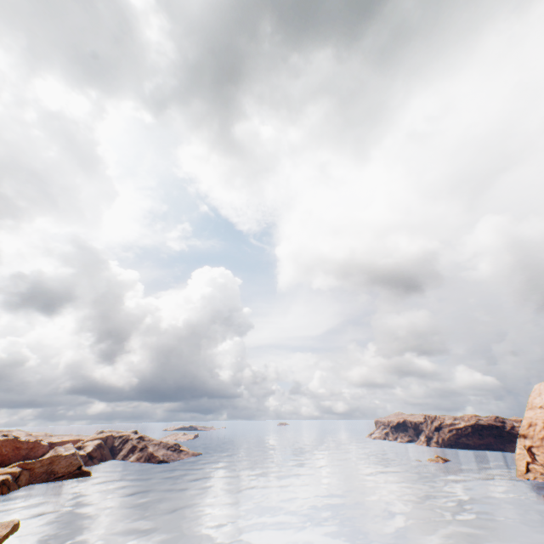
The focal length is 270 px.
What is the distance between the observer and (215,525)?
170 feet

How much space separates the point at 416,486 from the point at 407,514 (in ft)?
79.9

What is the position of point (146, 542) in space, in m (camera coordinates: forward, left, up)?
(45.62, 21.03, -45.41)

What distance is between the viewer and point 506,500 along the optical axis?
63.7 m

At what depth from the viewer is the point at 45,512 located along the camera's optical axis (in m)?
59.3

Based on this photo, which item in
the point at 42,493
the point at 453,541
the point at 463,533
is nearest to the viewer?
the point at 453,541

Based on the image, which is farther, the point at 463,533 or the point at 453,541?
the point at 463,533

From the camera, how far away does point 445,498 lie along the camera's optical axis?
6531 cm

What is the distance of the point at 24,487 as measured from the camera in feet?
259

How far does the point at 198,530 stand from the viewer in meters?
49.8

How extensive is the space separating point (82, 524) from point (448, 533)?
6839cm

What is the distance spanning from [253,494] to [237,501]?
647 cm

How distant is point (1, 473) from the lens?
7675 cm

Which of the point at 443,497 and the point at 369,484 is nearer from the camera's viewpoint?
the point at 443,497

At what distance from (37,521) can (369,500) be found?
71152 mm

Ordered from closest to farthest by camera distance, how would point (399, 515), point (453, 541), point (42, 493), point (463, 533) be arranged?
point (453, 541)
point (463, 533)
point (399, 515)
point (42, 493)

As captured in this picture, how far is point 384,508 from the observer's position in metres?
59.4

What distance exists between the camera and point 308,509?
5931 cm

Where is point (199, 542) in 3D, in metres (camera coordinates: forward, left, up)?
(45.38, 12.12, -45.16)

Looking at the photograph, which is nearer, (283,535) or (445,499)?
(283,535)

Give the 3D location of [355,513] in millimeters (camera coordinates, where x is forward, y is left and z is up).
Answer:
(56781, -17478, -50482)

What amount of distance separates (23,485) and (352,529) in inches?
3689

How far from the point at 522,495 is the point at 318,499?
50631mm
